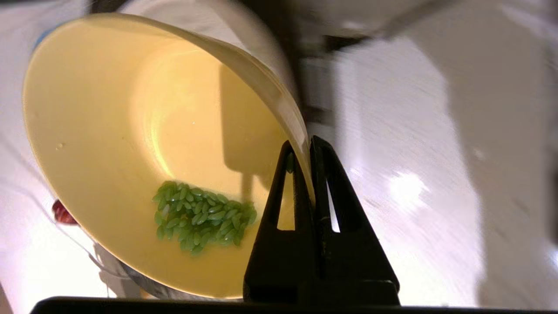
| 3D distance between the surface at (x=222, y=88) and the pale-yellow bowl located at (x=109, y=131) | 7.5 cm |
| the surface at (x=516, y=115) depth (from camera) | 32.1 cm |
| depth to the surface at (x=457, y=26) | 32.4 cm |
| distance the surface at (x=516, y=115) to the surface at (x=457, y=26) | 12.4 cm |
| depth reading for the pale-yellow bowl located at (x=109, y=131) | 16.8 cm |
